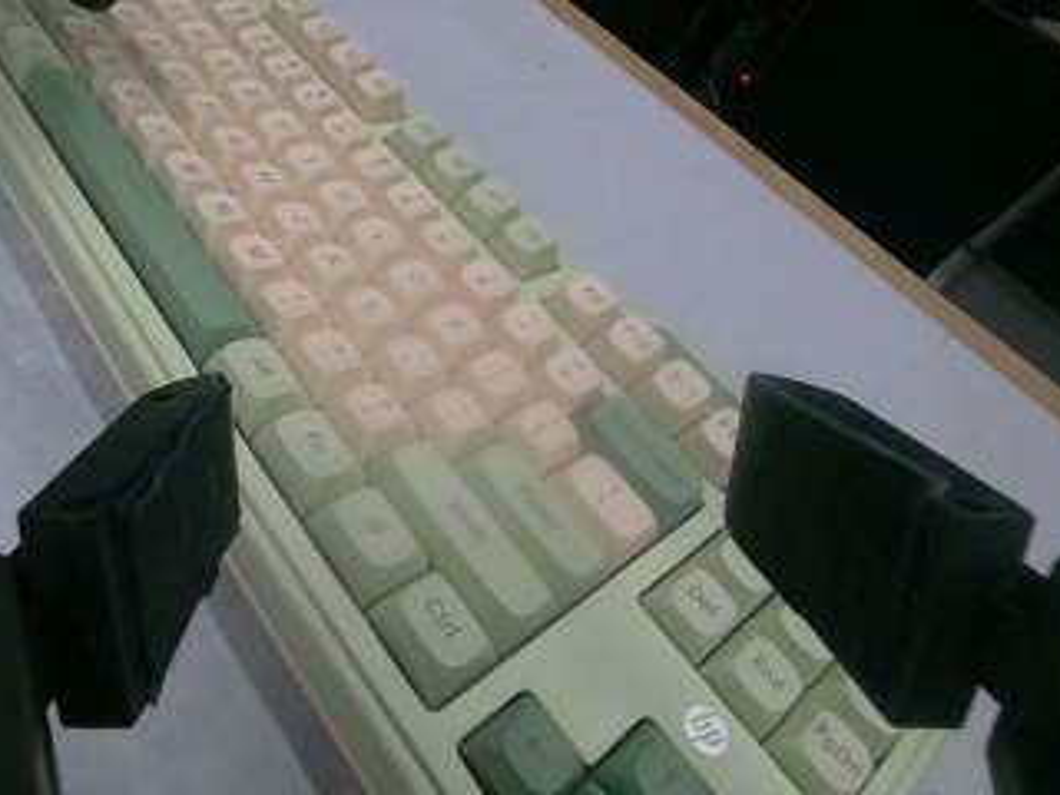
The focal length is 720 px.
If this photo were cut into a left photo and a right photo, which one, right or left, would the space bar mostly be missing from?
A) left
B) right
B) right
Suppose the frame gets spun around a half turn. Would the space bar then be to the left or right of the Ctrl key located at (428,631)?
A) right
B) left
A) right
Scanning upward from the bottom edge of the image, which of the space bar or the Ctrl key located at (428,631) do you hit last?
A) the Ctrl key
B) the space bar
B) the space bar
